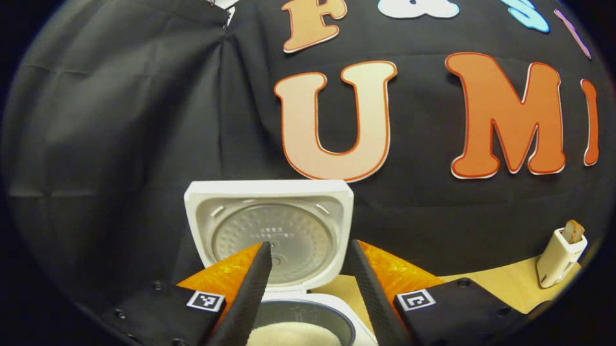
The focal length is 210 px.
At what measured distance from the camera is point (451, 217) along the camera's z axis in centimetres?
38.9

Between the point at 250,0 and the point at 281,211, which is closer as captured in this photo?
the point at 281,211

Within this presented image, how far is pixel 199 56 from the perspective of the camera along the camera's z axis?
0.605 metres

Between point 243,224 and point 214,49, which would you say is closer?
point 243,224

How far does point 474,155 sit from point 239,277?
1.501 ft

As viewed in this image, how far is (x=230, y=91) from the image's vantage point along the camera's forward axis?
69.1 cm

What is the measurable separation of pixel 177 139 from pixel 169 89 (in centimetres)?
19.2

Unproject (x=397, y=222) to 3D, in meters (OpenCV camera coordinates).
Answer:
(0.212, 0.139, 0.449)

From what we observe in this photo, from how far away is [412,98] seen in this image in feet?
1.209

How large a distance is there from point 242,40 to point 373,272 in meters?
0.914

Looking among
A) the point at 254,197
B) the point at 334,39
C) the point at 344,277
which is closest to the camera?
the point at 254,197

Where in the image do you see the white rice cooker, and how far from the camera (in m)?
(200, 202), 0.251 m

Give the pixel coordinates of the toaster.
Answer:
[559, 254]

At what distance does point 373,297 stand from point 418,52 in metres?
0.490

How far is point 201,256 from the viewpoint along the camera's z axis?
276 mm

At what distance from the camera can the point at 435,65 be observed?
0.323 meters

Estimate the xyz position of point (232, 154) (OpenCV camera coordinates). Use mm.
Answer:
(-260, -70, 684)

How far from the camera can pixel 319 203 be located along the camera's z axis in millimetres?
297

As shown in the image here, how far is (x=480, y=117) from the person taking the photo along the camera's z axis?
302mm
